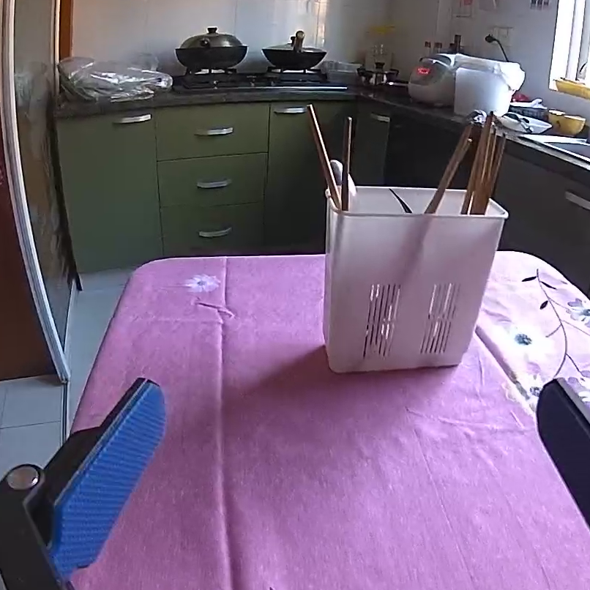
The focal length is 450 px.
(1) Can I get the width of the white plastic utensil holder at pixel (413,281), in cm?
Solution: 13.8 centimetres.
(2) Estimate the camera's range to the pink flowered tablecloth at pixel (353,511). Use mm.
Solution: 273 millimetres.
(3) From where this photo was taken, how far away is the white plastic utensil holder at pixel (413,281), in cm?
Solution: 36.3 centimetres.
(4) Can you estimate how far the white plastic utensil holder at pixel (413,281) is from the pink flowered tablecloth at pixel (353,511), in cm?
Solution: 18.4 centimetres.
